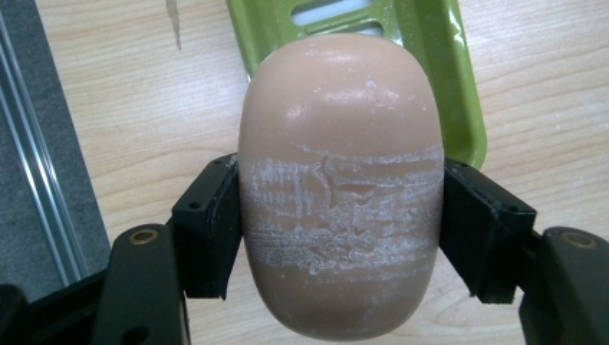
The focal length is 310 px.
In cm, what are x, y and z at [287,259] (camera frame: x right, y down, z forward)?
(-0.4, 2.1, 7.6)

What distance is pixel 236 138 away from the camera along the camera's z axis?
0.564 ft

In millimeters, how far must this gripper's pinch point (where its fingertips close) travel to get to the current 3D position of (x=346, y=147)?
43

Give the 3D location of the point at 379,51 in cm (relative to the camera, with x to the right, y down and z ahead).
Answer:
(1.8, -2.9, 7.5)

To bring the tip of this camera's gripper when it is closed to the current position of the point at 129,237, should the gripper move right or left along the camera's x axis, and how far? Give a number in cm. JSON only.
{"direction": "left", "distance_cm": 4.8}

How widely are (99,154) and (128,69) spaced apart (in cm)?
5.1

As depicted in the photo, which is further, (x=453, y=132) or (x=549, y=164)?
(x=549, y=164)

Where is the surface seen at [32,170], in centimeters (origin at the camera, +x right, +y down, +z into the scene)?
(-76.8, -0.7, 87.2)

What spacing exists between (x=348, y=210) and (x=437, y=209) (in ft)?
0.082

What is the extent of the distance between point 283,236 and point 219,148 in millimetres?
110

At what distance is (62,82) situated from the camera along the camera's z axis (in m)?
0.173

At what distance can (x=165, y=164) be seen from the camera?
0.575ft

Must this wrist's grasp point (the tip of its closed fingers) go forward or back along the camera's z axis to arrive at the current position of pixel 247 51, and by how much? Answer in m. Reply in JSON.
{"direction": "forward", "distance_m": 0.021}

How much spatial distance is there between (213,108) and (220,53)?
1.16 inches

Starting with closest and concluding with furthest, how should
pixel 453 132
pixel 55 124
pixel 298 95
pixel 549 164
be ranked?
pixel 298 95, pixel 453 132, pixel 549 164, pixel 55 124

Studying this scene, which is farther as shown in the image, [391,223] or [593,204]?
[593,204]

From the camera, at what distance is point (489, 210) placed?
6.9 cm

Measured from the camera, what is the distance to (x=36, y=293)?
909 mm

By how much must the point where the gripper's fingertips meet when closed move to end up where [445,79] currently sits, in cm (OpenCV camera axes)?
(5.3, -4.3, 2.6)

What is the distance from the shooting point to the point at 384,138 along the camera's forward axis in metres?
0.070

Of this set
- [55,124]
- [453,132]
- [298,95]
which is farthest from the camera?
[55,124]

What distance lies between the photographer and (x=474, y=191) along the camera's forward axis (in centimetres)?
7.5

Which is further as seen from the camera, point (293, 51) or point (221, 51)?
point (221, 51)

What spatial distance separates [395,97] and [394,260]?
0.039 meters

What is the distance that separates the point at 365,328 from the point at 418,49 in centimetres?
12.7

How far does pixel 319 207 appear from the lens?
7.2 cm

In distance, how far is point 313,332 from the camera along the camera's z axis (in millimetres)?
81
